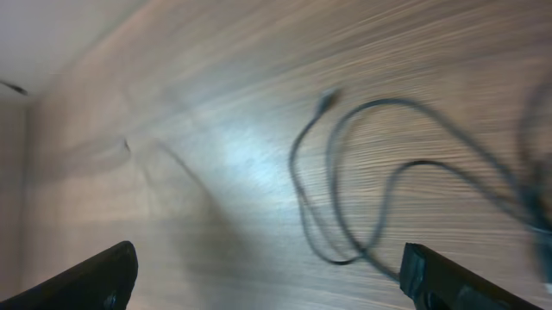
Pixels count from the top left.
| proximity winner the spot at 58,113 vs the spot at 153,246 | the spot at 153,246 |
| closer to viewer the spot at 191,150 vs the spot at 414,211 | the spot at 414,211 |
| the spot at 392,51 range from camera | 9.9 in |
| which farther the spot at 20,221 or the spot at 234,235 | the spot at 20,221 |
